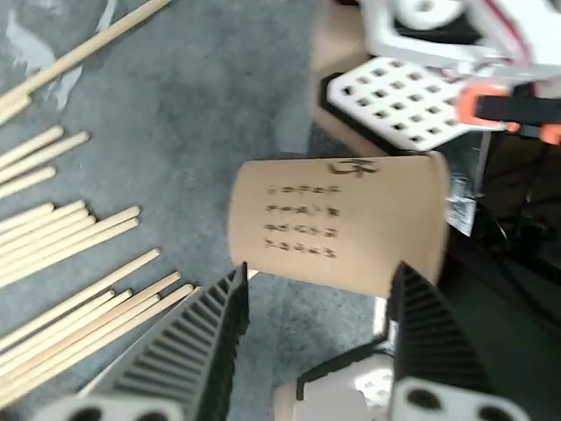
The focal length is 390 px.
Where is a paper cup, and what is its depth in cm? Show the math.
Pixel: (334, 223)
Opposite edges: (228, 233), (445, 222)
Span in the image = √((445 - 228)² + (233 - 222)²) = 217 px
True span ≈ 9.0 cm
Distance from the camera = focal length · true span / span in the image = 390 · 9.0 / 217 = 16.2 cm
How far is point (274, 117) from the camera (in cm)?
21.7
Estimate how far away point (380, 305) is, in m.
0.234
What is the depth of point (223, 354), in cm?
9.8
